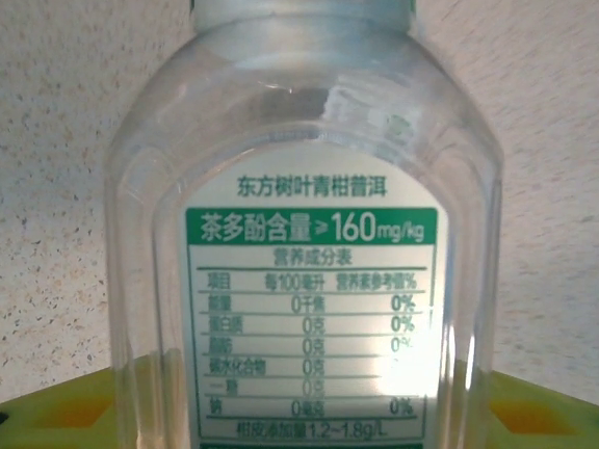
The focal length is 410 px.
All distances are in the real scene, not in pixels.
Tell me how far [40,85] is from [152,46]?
0.083 m

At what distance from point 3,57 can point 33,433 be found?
0.316 meters

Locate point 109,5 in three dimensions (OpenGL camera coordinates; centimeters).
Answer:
(-14.5, 16.7, -30.5)

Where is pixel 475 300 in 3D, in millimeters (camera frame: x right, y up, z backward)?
(123, -53, -282)

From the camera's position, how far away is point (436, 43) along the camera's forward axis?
34.1cm

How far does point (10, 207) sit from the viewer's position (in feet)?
0.835

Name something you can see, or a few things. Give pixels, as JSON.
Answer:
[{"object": "green-capped bottle", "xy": [311, 289]}]

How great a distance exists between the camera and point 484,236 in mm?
295

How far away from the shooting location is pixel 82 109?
0.916 feet

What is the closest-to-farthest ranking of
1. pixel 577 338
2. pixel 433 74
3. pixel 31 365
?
pixel 31 365 → pixel 577 338 → pixel 433 74

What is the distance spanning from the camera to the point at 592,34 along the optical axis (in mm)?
369

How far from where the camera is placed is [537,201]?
1.027 feet

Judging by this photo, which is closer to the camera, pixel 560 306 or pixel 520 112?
pixel 560 306

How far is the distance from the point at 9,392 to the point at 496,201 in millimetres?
341

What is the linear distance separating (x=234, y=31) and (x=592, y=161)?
0.307m

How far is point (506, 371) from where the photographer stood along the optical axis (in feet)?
0.896

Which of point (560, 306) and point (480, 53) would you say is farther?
point (480, 53)

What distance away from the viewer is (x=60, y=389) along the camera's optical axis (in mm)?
72
